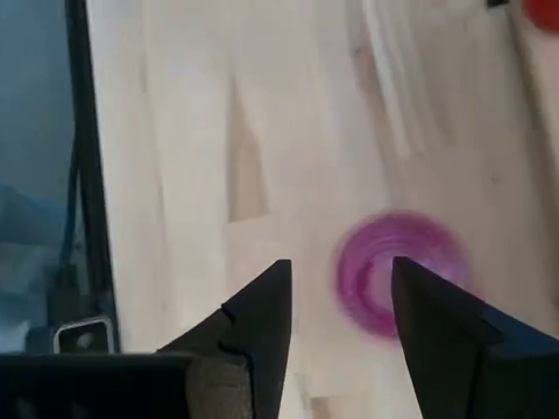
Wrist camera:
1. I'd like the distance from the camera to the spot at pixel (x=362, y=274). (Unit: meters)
0.247 m.
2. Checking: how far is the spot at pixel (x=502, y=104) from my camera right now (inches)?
9.2 in.
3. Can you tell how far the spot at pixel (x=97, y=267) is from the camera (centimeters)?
30.4 cm.
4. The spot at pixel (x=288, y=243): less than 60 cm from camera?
Yes.
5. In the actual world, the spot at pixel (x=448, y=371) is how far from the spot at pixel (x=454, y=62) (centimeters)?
23.4 cm.
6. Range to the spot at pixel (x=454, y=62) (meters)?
0.244 m.
